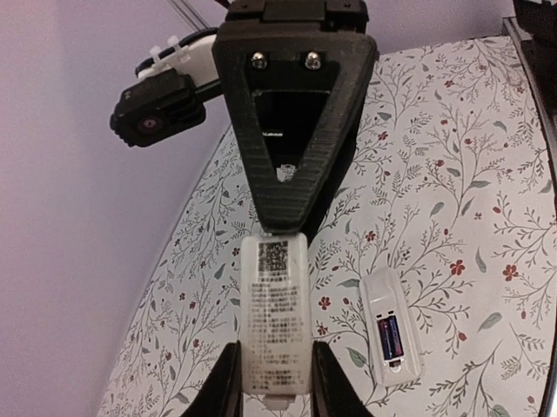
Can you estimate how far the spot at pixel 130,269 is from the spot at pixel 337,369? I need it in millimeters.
643

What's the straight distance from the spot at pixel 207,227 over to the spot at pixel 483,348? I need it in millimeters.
518

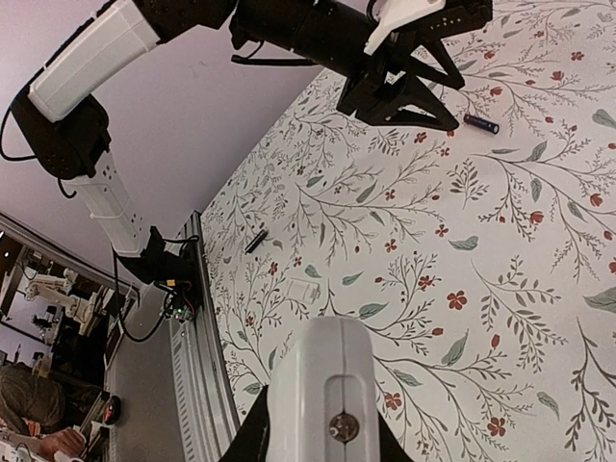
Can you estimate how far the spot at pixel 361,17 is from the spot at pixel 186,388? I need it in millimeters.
525

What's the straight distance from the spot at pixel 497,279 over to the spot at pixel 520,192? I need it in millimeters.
79

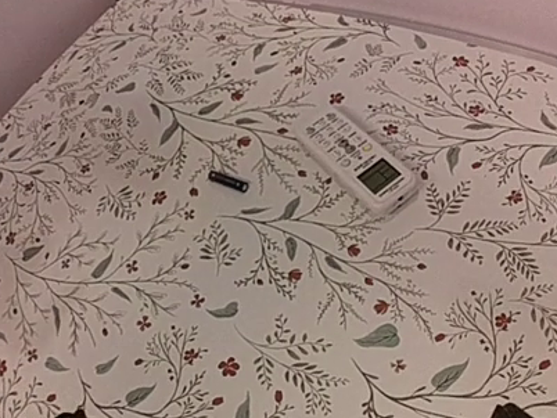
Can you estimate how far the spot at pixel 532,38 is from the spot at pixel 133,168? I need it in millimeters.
480

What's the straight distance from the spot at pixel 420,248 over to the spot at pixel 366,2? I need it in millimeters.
353

